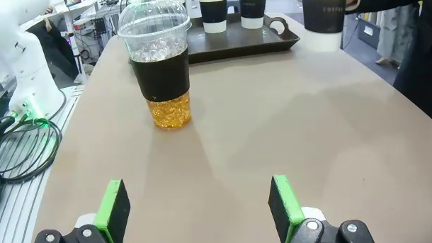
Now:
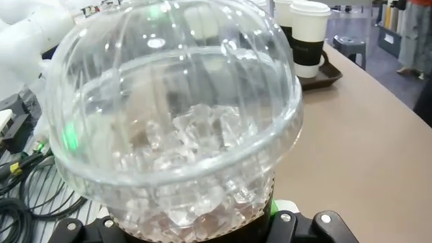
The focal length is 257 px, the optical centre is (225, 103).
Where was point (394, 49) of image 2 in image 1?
[373, 40]
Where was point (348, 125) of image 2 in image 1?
[301, 79]
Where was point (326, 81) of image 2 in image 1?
[282, 43]
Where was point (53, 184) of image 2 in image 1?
[23, 150]
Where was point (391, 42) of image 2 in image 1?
[371, 34]
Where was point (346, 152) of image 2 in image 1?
[296, 100]
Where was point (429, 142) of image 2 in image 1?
[388, 96]
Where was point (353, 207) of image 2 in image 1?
[299, 146]
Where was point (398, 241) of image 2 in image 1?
[349, 181]
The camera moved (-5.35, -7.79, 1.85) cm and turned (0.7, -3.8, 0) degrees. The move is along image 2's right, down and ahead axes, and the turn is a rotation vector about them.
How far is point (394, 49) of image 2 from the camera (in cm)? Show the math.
Match in image 1: (373, 40)
Lens distortion: too large to triangulate
Estimated depth ≈ 270.0 cm
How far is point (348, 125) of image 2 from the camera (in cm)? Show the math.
Match in image 1: (301, 79)
Lens distortion: too large to triangulate
Estimated depth ≈ 43.1 cm
